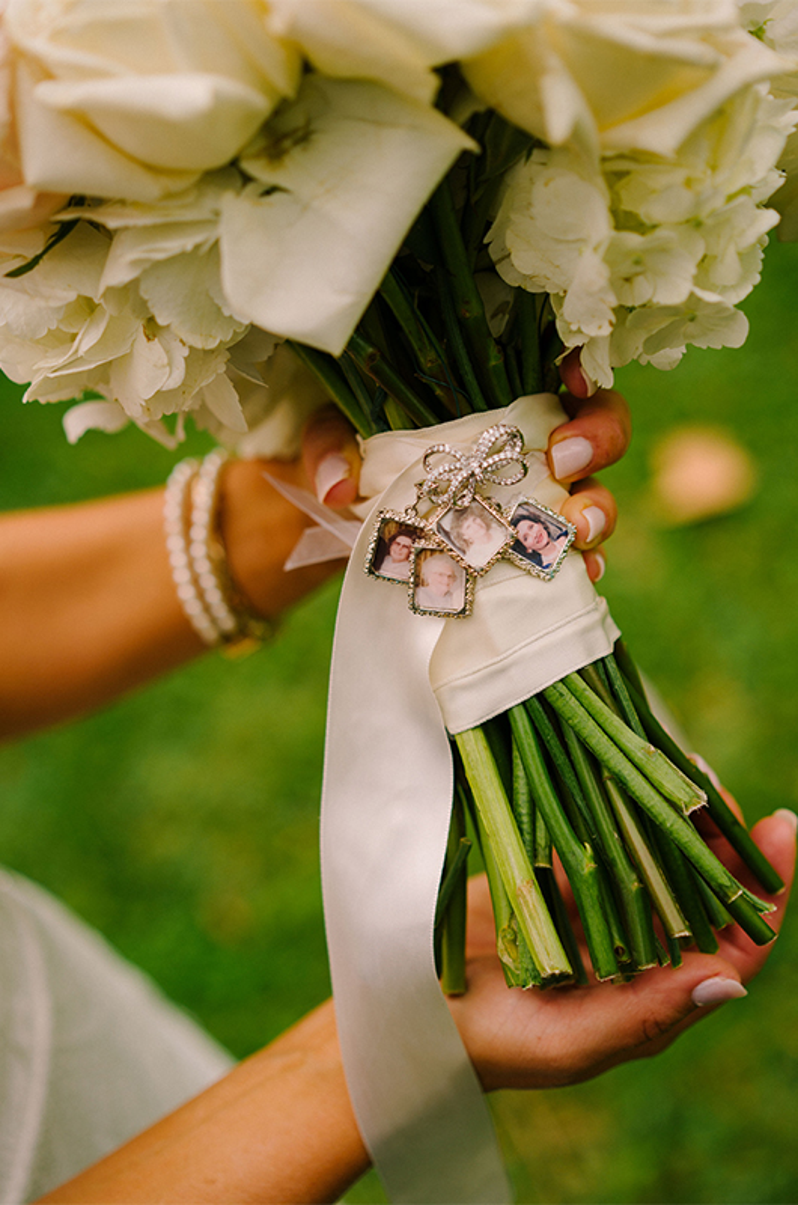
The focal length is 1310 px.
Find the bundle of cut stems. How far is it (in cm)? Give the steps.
Pixel: (578, 722)
Opposite edges: (473, 119), (624, 978)
Size in the image = sqrt((624 - 473)^2 + (978 - 119)^2) = 872 px
True size: about 22.4 cm
Distance = focal length * true size / size in the image = 1310 * 22.4 / 872 = 33.7 cm
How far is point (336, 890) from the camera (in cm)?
35.3
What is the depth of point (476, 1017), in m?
0.36
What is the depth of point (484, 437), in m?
0.33
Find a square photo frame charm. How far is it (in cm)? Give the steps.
Pixel: (539, 538)
Opposite edges: (529, 499), (550, 580)
Size in the image = sqrt((550 - 529)^2 + (580 - 499)^2) = 84 px
True size: about 2.1 cm
Distance = focal length * true size / size in the image = 1310 * 2.1 / 84 = 32.8 cm
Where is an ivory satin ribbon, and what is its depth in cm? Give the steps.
Pixel: (417, 799)
Opposite edges: (387, 1190), (466, 419)
Size in the image = sqrt((466 - 387)^2 + (1190 - 419)^2) = 775 px
True size: about 20.5 cm
Distance = focal length * true size / size in the image = 1310 * 20.5 / 775 = 34.7 cm
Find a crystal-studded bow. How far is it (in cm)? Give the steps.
Pixel: (473, 466)
Opposite edges: (419, 491), (523, 443)
Size in the image = sqrt((523 - 419)^2 + (491 - 443)^2) = 115 px
True size: about 2.9 cm
Distance = focal length * true size / size in the image = 1310 * 2.9 / 115 = 33.0 cm
